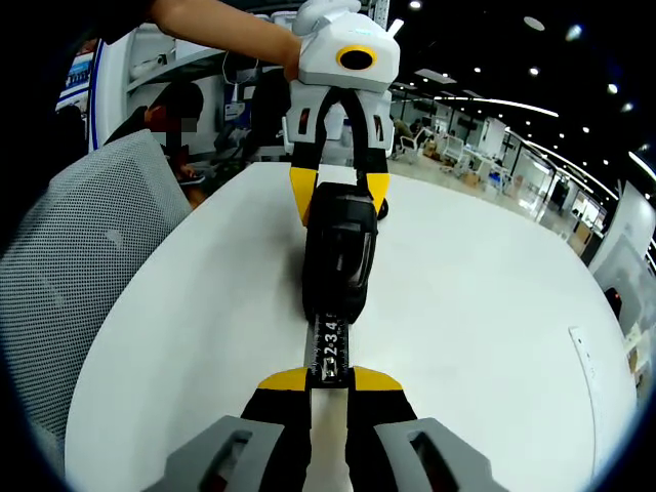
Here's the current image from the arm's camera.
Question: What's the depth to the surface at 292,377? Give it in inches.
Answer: 3.5

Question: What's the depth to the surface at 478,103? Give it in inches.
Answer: 127.2

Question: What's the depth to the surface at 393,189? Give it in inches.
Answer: 15.8

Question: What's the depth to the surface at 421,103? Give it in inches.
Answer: 153.4

